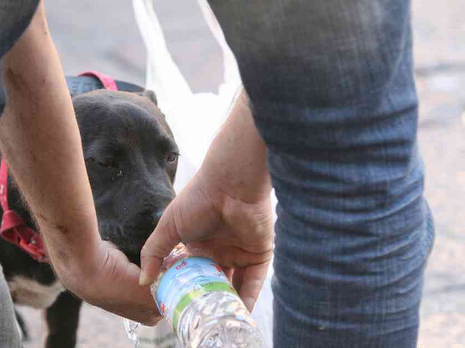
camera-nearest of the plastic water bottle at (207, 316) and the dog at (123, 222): The plastic water bottle.
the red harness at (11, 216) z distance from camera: 75.7 in.
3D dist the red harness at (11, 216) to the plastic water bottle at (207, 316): 19.5 in.
